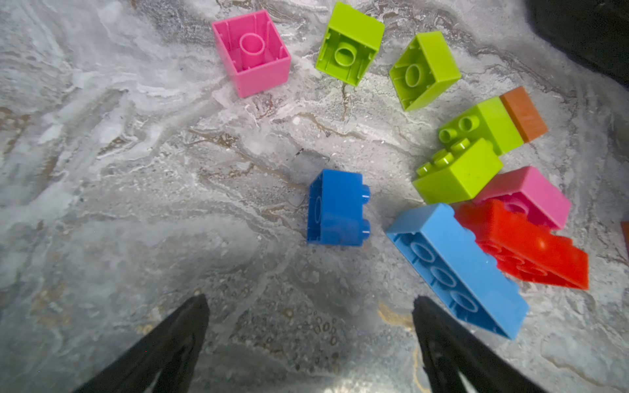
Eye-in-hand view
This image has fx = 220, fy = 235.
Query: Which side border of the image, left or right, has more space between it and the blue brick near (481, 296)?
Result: left
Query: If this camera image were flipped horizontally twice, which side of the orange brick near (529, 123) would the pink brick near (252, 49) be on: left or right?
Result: left
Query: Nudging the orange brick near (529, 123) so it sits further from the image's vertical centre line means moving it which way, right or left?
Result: right
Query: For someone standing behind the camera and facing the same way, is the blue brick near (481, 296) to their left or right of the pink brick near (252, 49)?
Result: right
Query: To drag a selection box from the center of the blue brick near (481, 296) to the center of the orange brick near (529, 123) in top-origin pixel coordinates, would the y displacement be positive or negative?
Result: negative
